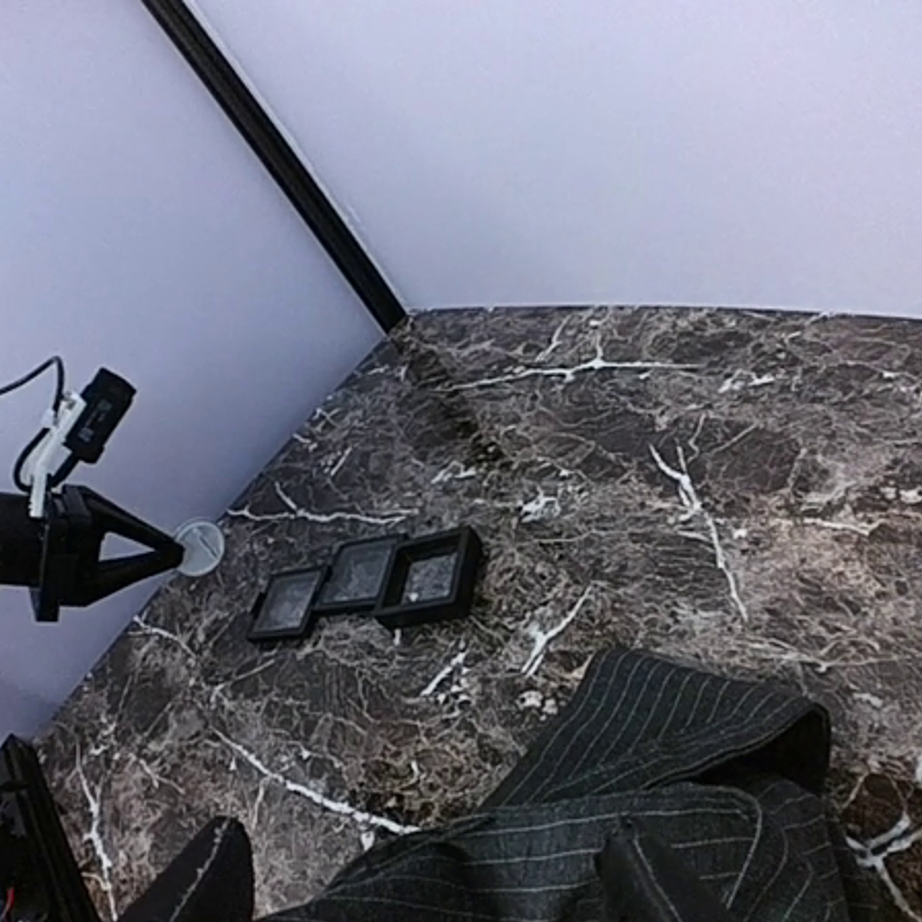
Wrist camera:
The TCP must translate sideways to align with the garment at pixel (674, 766), by ten centimetres right.
The approach depth from the fingertips to the garment at pixel (674, 766) is about twelve centimetres.
